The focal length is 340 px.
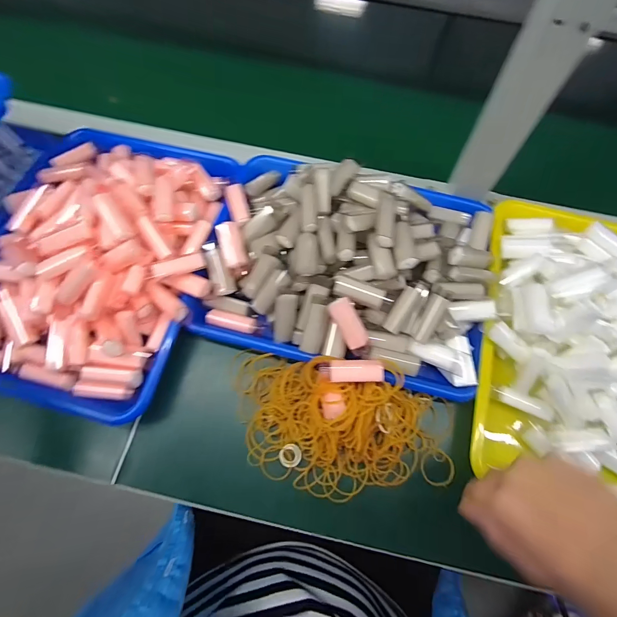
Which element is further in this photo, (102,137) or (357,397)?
(102,137)

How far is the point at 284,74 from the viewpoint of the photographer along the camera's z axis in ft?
3.570

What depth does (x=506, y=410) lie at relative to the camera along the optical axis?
1.143 ft

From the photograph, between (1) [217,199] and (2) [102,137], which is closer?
(1) [217,199]

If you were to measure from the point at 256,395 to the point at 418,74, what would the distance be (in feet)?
3.770

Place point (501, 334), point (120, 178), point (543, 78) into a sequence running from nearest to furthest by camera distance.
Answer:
point (543, 78), point (501, 334), point (120, 178)

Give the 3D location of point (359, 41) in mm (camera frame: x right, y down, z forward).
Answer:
(167, -856, 1075)

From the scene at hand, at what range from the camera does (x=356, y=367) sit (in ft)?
1.073

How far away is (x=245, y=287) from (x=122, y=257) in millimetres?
129

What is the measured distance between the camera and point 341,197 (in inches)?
15.73

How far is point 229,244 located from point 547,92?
13.07 inches

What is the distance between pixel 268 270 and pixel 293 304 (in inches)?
1.83

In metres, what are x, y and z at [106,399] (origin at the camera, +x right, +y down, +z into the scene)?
(-0.198, 0.089, 0.356)

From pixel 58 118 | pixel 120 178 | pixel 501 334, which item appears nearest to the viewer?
pixel 501 334

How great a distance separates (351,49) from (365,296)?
1.118 metres

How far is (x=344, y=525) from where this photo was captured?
0.386 m

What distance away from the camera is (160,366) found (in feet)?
1.186

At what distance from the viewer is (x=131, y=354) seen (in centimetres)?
36.5

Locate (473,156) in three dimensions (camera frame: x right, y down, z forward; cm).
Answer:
(19.0, -17.5, 37.7)

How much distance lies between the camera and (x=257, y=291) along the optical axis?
0.378 meters

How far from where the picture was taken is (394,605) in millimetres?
403

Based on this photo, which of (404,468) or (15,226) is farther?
(15,226)

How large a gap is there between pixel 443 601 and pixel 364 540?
8.8cm
